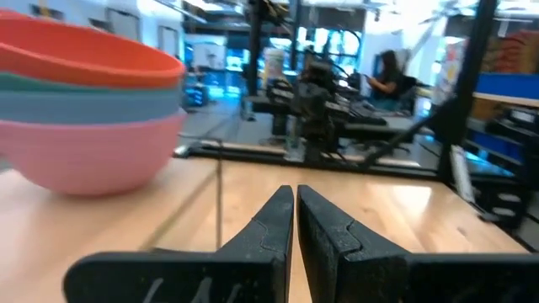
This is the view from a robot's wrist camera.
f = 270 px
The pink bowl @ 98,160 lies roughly 0.160 m from the fingertips.
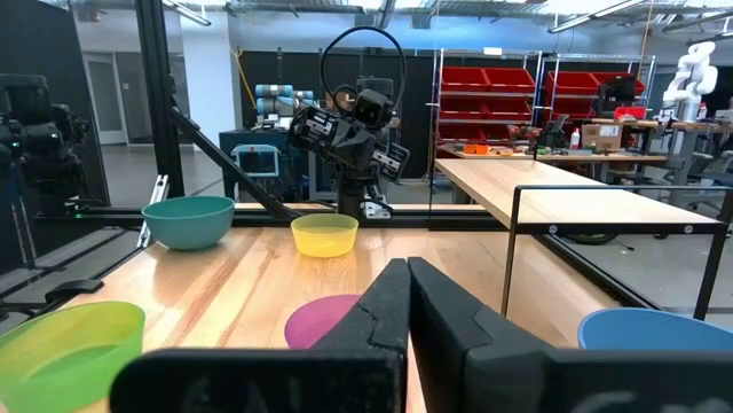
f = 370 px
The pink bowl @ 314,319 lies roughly 0.304 m from the fingertips.
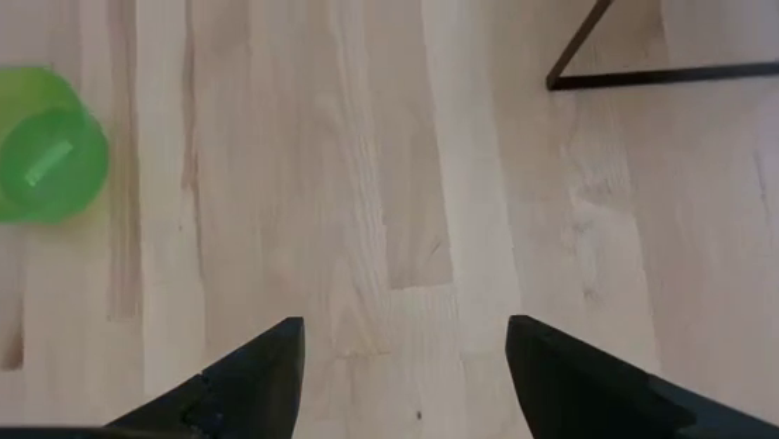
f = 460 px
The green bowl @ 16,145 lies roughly 0.390 m from the fingertips.
